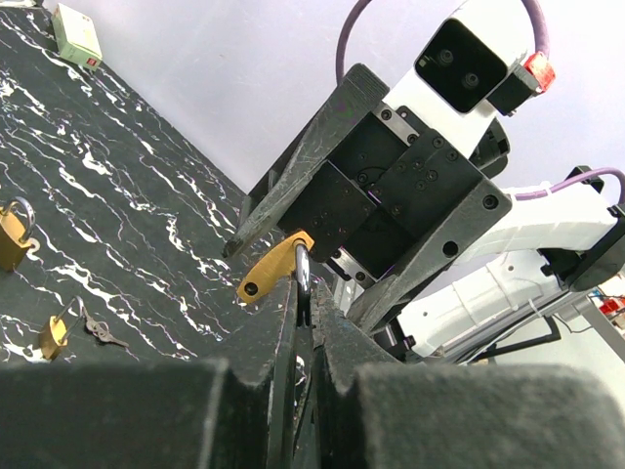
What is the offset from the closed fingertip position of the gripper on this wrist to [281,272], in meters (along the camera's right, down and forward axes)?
(-0.009, -0.004, 0.025)

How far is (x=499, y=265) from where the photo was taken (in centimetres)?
52.6

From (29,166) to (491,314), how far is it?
58.8cm

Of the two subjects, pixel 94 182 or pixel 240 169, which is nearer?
pixel 94 182

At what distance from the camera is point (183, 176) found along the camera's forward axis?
696 mm

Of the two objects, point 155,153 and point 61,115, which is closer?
point 61,115

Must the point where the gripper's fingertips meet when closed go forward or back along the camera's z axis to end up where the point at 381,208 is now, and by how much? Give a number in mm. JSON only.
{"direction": "forward", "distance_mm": 90}

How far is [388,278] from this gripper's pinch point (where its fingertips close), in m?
0.07

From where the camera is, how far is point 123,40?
758mm

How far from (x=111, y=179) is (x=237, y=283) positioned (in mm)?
227

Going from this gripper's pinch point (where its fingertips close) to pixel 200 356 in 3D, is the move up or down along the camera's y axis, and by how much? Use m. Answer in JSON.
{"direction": "down", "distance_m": 0.123}

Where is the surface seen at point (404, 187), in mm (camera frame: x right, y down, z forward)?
(50, -26, 232)

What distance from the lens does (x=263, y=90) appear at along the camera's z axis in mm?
753

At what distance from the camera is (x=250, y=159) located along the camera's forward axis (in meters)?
0.81

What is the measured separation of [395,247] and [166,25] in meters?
0.69

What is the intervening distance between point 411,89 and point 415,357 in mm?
404

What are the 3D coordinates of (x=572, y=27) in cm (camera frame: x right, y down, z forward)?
(39.2, -31.1, 63.4)

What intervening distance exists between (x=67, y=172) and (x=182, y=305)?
22.1 cm

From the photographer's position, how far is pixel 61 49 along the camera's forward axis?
2.181ft

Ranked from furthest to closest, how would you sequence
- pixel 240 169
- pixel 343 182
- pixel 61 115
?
pixel 240 169, pixel 61 115, pixel 343 182

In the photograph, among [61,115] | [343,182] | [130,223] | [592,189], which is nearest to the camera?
[343,182]

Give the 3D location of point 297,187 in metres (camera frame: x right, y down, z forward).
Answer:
(-0.007, -0.022, 0.198)

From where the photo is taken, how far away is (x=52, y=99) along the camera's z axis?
591 millimetres

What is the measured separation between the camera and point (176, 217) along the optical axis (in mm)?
619

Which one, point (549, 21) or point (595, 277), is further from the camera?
point (549, 21)

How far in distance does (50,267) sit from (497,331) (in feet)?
2.59

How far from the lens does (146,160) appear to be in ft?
2.15
